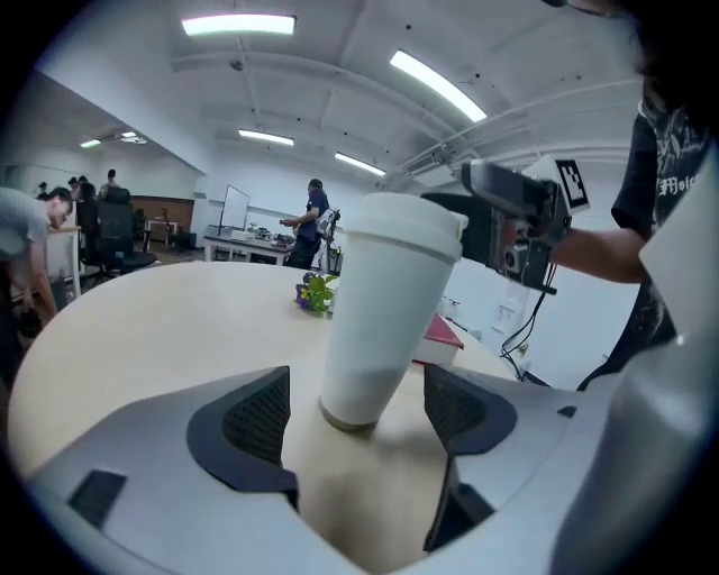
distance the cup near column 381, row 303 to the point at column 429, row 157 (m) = 3.94
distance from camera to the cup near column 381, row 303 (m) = 0.10
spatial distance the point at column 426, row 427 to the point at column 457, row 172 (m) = 4.34
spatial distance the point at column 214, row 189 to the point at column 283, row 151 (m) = 2.27
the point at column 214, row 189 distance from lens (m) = 3.53
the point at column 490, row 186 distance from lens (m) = 0.10
